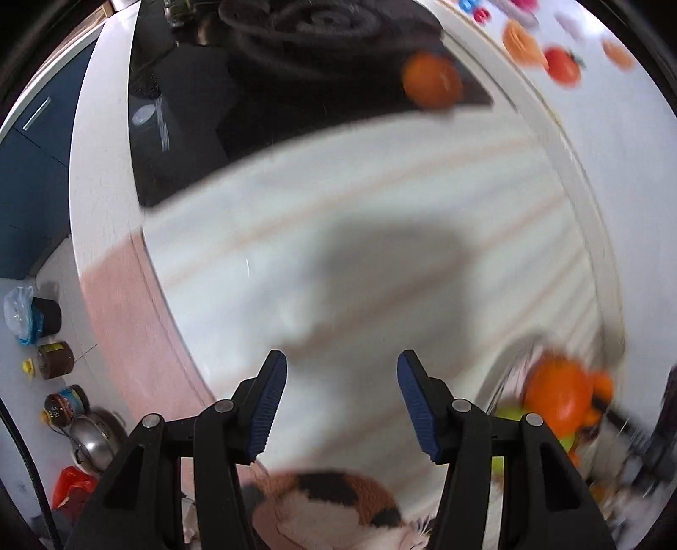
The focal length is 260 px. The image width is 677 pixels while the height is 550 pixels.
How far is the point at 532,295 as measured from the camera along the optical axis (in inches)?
8.71

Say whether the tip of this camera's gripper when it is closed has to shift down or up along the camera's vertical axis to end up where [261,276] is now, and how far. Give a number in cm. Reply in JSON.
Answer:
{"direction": "up", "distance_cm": 4.3}

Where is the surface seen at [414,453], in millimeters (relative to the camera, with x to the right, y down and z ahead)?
(65, 146, 189)

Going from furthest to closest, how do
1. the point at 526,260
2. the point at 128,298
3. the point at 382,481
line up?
the point at 526,260 > the point at 382,481 > the point at 128,298

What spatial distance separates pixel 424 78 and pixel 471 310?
0.224m

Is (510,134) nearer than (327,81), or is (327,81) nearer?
(327,81)

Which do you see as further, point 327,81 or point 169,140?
point 327,81

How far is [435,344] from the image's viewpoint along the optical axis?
19.6cm

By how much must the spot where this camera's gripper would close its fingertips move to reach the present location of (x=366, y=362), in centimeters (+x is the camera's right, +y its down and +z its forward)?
(1.9, 2.0, 5.4)

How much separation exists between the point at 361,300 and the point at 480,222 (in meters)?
0.135

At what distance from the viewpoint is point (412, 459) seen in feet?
0.619

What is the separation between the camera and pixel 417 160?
0.200m

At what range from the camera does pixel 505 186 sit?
0.220 m

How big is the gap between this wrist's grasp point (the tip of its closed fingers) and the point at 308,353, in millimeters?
53

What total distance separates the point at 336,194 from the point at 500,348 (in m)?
0.202

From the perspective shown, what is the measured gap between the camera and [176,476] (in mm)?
49

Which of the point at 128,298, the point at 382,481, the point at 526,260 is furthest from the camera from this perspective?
the point at 526,260

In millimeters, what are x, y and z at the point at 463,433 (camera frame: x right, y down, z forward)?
(33, 39, 57)

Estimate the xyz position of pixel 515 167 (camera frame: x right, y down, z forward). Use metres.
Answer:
(0.202, -0.139, 0.227)

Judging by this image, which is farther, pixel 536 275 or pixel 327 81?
pixel 536 275

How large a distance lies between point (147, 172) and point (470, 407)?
0.838 ft

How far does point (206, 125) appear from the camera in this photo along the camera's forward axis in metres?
0.166

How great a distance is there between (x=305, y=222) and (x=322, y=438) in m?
0.162

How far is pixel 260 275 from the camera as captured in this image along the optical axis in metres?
0.174

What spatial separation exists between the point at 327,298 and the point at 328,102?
17.1 centimetres

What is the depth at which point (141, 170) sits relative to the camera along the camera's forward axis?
0.153 metres

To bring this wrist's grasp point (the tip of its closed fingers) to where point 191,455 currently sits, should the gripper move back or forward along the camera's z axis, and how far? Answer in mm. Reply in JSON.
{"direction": "back", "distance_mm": 73}
